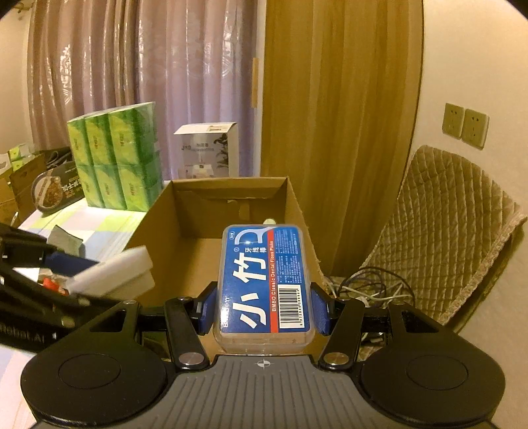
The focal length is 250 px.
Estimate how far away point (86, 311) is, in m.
0.099
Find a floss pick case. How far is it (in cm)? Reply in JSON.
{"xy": [264, 280], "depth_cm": 12.7}
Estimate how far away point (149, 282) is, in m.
0.153
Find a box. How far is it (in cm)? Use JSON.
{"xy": [185, 238], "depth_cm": 48.1}
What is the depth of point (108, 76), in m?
1.117
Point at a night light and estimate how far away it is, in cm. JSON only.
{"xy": [115, 274], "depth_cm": 13.2}
